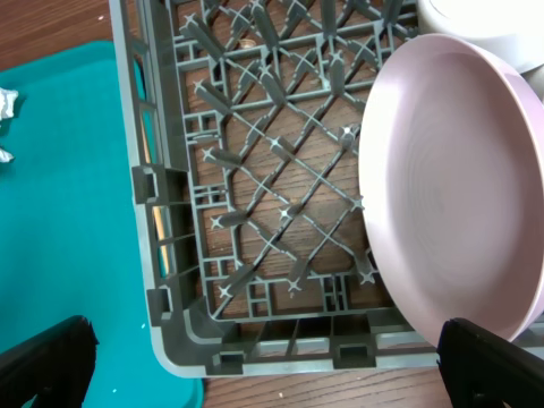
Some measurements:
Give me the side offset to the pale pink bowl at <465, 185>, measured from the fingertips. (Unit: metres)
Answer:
0.117m to the right.
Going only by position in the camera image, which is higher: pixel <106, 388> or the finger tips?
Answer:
The finger tips.
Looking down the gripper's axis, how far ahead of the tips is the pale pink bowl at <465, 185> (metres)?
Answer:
0.131m.
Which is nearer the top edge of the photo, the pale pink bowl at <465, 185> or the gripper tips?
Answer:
The pale pink bowl at <465, 185>.
